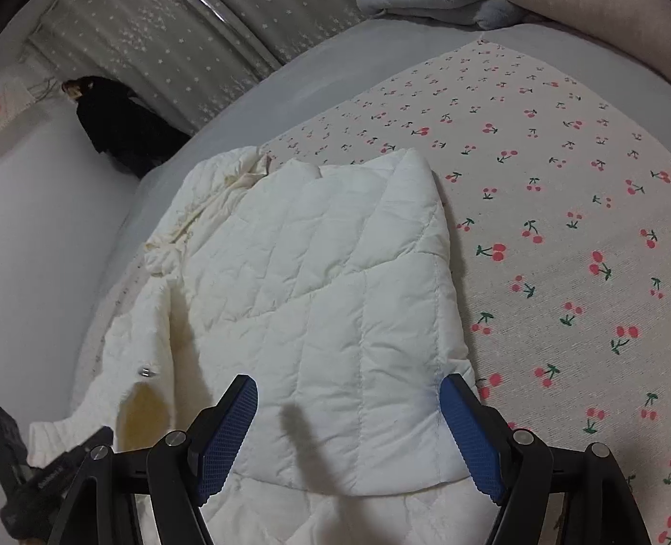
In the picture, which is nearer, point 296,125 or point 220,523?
point 220,523

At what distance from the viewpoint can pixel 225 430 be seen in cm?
8.1

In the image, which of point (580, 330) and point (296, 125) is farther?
point (296, 125)

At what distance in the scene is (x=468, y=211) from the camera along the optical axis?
17.5 centimetres

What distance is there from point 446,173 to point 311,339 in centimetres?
15.6

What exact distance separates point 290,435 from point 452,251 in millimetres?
138

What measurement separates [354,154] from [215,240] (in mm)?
177

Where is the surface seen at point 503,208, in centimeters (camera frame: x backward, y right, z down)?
(-16.3, 10.6, -4.3)

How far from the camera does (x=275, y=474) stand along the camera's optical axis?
0.409 ft

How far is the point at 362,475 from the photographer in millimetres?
106

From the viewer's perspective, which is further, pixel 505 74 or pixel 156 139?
pixel 156 139

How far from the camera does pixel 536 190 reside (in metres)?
0.15

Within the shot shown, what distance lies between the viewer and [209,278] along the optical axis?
0.27 meters

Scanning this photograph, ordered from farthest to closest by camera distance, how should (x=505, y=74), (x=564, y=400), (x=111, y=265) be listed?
(x=111, y=265)
(x=505, y=74)
(x=564, y=400)

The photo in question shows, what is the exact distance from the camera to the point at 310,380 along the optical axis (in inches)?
5.42

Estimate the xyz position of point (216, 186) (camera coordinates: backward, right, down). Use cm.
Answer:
(-38.6, -17.0, -12.6)

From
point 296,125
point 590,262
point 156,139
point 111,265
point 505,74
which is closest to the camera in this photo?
point 590,262

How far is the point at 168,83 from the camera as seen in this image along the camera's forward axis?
1566 millimetres

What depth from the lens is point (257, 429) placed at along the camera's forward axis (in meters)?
0.14

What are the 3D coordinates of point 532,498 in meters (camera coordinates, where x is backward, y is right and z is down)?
(-0.040, 0.045, 0.050)

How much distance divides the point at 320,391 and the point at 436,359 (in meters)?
0.06

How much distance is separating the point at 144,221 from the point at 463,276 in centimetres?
95.7

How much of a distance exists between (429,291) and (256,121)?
0.65m
